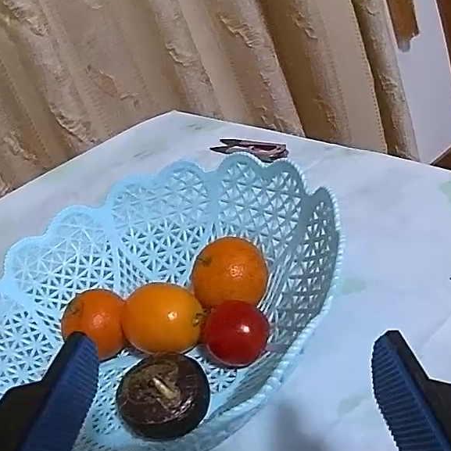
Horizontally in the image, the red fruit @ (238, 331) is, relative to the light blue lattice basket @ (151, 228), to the right.
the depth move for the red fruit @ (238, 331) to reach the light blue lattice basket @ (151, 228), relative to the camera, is farther
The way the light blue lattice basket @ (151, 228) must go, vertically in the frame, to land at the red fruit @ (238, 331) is down.
